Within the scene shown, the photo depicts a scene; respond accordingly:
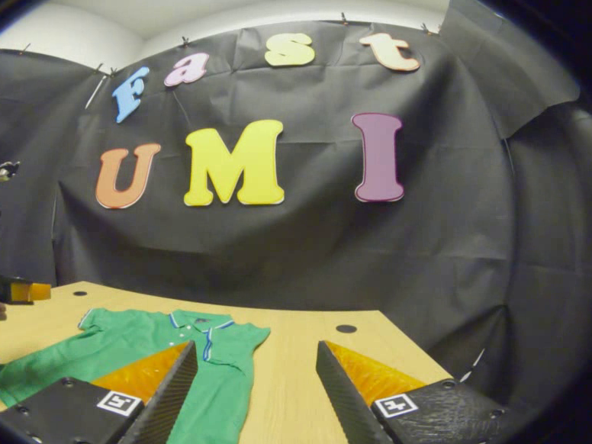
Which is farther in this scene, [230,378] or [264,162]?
[264,162]

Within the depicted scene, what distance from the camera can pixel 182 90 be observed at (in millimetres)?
794

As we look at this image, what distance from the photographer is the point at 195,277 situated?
0.750 m

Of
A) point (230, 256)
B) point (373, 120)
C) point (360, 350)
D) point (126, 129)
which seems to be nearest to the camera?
point (360, 350)

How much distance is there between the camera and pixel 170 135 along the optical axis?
2.591 feet

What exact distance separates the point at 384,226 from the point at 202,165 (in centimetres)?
61.7

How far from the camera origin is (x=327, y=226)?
2.326 ft

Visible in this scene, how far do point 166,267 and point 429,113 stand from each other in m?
1.078

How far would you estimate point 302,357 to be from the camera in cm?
41.7

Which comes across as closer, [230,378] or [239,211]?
[230,378]

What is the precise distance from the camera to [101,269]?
770mm

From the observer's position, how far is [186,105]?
0.785 meters

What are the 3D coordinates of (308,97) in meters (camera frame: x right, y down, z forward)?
(0.058, -0.475, 0.722)

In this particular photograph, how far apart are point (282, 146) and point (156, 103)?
2.105 feet

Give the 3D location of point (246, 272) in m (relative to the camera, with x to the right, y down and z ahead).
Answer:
(-0.156, 0.182, 0.745)

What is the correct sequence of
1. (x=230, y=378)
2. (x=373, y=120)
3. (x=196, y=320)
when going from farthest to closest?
(x=373, y=120) → (x=196, y=320) → (x=230, y=378)

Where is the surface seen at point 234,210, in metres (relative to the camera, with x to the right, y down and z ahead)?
(-0.188, -0.040, 0.734)

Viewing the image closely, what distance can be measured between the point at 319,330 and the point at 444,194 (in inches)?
21.95

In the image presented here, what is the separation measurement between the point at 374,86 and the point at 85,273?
1453mm

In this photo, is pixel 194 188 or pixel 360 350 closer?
pixel 360 350

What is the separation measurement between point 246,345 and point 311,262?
0.360 metres

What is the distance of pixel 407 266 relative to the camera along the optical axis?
66.7 centimetres

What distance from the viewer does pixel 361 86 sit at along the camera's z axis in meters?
0.694
